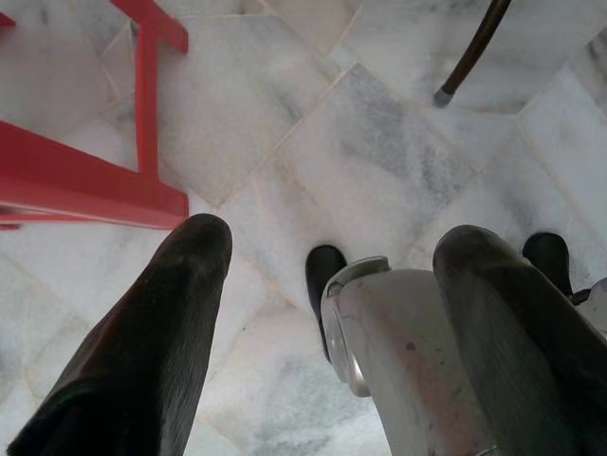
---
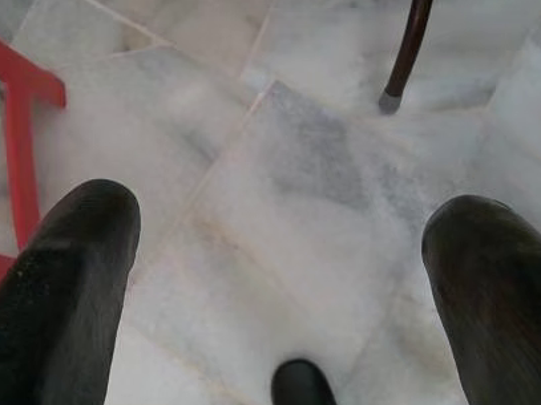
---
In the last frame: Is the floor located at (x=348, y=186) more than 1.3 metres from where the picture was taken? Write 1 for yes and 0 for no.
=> 0
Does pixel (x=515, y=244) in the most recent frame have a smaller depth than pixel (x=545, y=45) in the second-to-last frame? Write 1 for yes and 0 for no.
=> 1
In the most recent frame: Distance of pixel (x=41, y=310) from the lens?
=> ~0.061 metres.
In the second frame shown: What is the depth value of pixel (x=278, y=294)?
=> ~0.661 metres.
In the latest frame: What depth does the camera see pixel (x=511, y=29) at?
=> ~0.726 metres.
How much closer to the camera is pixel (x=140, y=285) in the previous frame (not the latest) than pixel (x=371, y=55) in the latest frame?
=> 0.648 metres.
